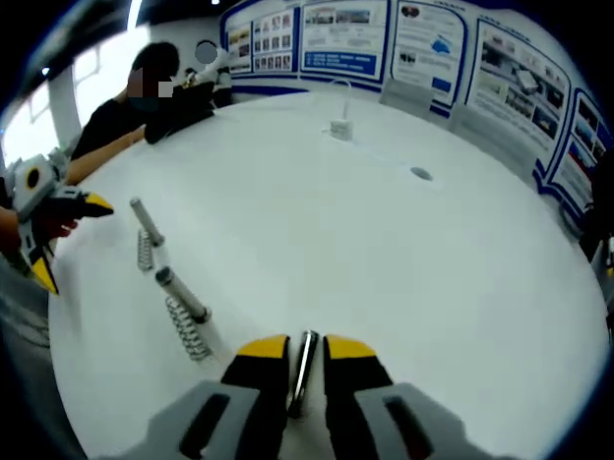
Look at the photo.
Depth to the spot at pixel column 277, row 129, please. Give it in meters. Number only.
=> 0.403
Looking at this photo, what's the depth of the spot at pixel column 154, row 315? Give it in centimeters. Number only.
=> 12.5
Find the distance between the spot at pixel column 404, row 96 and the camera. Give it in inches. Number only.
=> 53.0
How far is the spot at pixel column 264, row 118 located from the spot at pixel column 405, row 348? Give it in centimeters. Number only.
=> 54.4
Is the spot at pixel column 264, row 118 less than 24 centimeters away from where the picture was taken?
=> No.
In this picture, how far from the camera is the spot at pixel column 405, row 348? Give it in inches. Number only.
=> 4.7
